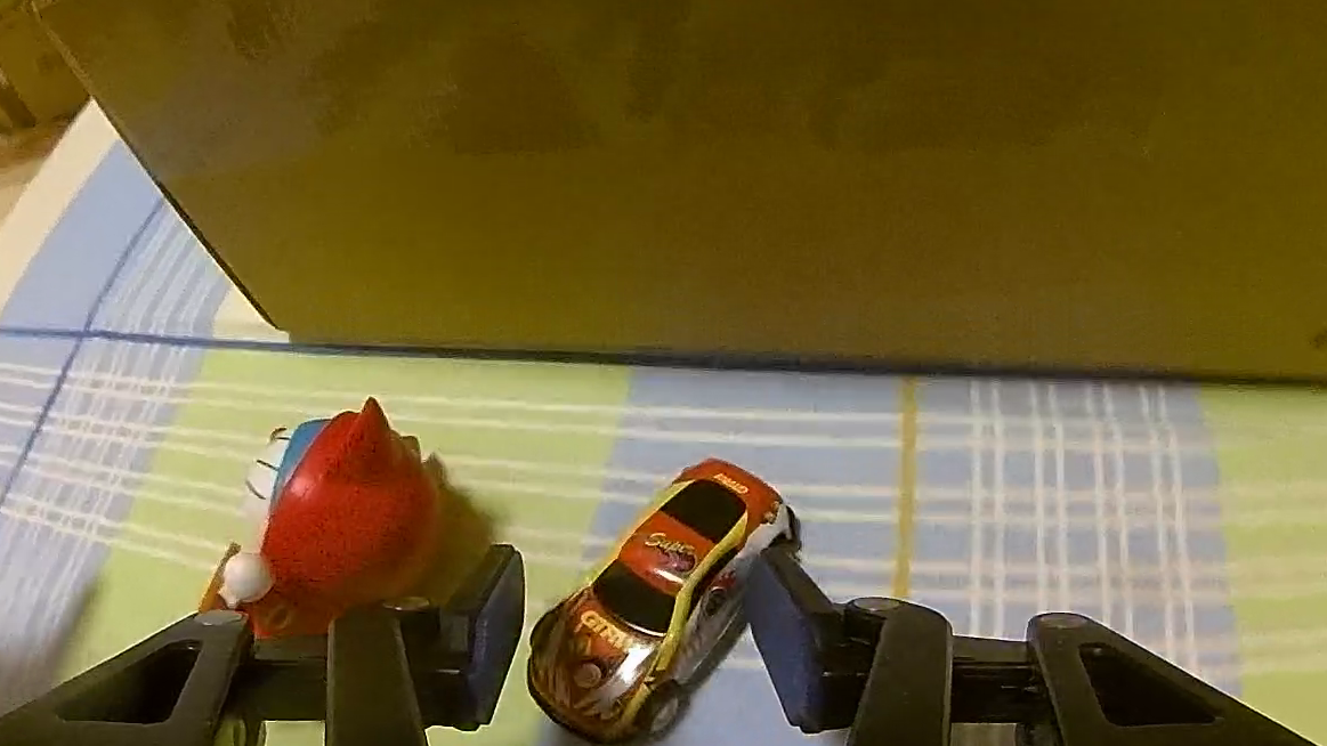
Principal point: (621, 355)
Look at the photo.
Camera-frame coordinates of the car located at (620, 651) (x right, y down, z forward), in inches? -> -0.1, 2.1, 6.0
